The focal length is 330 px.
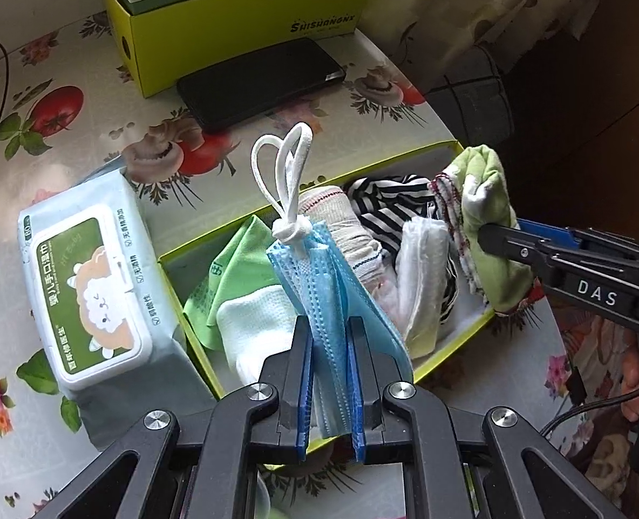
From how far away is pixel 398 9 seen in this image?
323 millimetres

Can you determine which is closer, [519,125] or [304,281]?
[304,281]

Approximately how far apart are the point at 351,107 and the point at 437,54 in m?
0.22

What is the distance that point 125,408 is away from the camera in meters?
0.16

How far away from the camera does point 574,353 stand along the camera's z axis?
2.217 ft

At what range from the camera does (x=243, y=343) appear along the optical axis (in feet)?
0.61

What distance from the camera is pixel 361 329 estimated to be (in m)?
0.11

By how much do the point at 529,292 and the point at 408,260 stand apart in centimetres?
9.6

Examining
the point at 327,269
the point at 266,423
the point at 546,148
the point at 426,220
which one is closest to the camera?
the point at 266,423

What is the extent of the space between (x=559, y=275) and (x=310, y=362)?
122mm

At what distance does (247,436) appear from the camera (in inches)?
2.63

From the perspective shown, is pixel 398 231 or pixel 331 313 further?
pixel 398 231

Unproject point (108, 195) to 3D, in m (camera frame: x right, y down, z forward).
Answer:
(-0.129, -0.038, 0.170)

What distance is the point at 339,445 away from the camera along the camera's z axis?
0.724 ft

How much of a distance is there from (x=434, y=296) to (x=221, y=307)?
5.73 inches

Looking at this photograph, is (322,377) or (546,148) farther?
(546,148)

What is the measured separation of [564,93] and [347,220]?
831 mm

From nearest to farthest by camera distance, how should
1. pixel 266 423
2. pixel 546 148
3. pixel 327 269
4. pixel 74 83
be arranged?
1. pixel 266 423
2. pixel 327 269
3. pixel 74 83
4. pixel 546 148

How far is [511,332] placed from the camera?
0.28 m

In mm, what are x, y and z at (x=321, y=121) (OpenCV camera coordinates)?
(2, -131, 296)

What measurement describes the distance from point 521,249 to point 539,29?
0.74 m

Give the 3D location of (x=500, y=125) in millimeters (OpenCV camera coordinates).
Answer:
(411, -299, 629)

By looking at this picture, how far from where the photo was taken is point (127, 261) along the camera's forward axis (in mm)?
162
